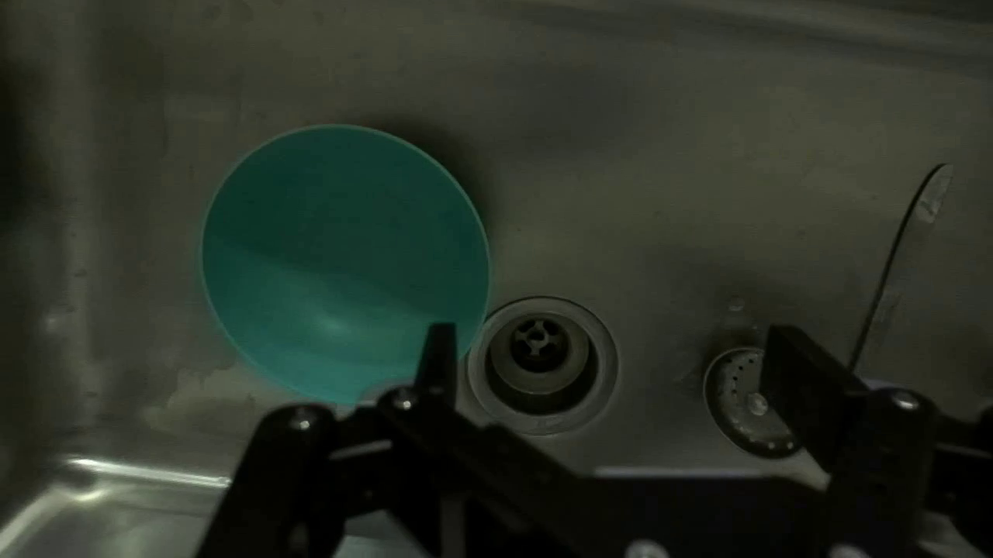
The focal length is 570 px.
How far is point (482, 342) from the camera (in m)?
0.426
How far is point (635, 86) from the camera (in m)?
0.358
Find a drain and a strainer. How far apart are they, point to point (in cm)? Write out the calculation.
Drain: at (542, 365), depth ≈ 44.6 cm
Strainer: at (745, 390), depth ≈ 41.6 cm
Difference across the image ≈ 14.7 cm
Depth difference = 44.6 - 41.6 = 3.0 cm
Distance = √(difference across the image² + depth difference²) = √(14.7² + 3.0²) = 15.0 cm
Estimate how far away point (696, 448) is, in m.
0.441
